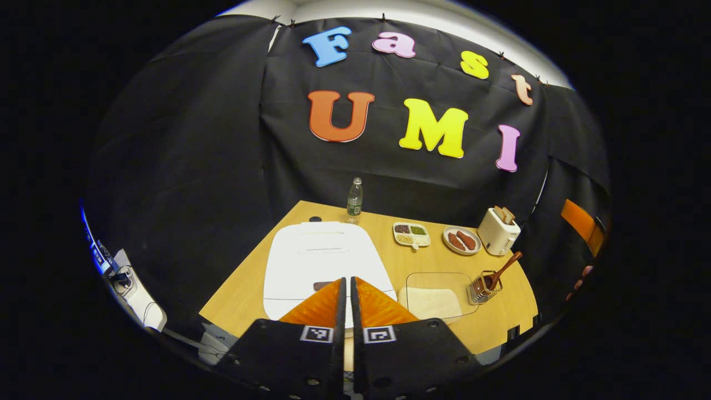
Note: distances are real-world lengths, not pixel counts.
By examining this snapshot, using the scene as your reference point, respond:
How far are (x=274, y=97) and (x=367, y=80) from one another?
468mm

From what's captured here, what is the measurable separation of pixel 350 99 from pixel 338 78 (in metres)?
0.156

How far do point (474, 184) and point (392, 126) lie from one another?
0.516 meters

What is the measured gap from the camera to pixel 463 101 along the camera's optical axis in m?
0.590

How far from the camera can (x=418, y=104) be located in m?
0.651

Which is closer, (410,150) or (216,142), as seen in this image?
(216,142)

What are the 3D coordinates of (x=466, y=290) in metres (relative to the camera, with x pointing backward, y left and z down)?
(-0.392, -0.336, 0.305)

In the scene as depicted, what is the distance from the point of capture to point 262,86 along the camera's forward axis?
0.627 meters

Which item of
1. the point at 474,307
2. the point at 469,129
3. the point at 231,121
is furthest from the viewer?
the point at 469,129

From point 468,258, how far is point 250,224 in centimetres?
101.5

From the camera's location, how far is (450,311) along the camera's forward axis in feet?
1.070

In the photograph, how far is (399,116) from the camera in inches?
27.46

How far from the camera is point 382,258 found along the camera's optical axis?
545 millimetres

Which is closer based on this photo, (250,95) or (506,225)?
(506,225)

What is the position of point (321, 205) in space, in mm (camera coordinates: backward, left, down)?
(-831, 159, 18)

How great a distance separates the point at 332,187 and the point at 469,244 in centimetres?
71.2

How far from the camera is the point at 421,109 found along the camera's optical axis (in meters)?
0.660

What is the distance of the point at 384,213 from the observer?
35.62 inches

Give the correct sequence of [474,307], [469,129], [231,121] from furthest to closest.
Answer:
[469,129]
[231,121]
[474,307]

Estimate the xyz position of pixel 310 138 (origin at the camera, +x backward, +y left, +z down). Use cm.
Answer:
(-79.6, 21.5, -35.0)

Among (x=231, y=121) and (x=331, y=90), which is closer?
(x=231, y=121)

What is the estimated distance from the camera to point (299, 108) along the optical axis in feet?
2.389

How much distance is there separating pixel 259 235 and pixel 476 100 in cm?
139.1
